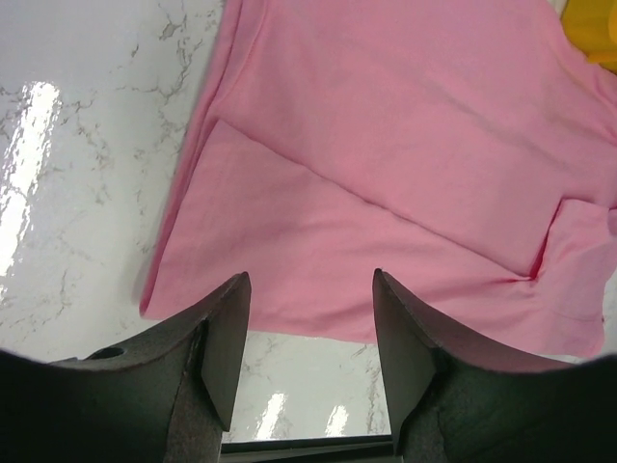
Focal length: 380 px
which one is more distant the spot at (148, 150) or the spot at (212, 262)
the spot at (212, 262)
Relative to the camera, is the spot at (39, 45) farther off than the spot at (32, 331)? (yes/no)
no
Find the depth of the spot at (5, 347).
21.6cm
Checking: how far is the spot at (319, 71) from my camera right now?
25.1cm
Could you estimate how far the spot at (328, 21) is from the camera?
24.3cm
